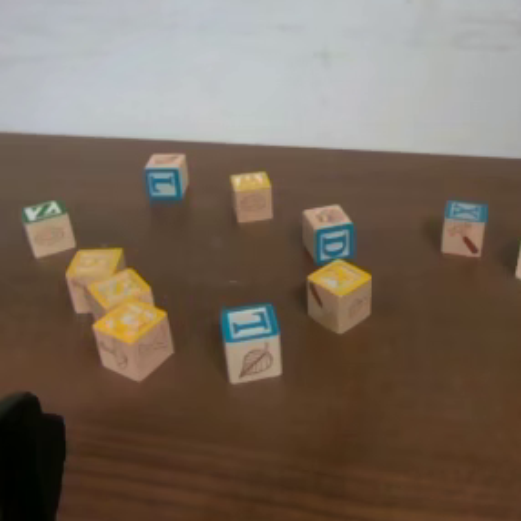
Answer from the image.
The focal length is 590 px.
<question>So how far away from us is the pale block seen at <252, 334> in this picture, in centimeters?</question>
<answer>I'd say 32.5 cm.</answer>
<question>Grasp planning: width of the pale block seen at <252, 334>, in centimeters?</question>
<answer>Just about 2.9 cm.</answer>
